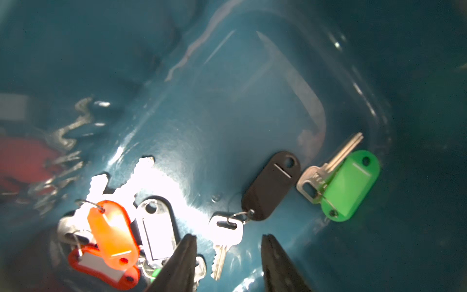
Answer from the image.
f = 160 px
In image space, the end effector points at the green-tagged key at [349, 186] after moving up.
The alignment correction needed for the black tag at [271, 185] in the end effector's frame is 2.8 centimeters right and 1.8 centimeters up.
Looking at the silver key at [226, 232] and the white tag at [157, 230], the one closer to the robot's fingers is the silver key.
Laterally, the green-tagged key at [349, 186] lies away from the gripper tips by 7.9 centimeters right.
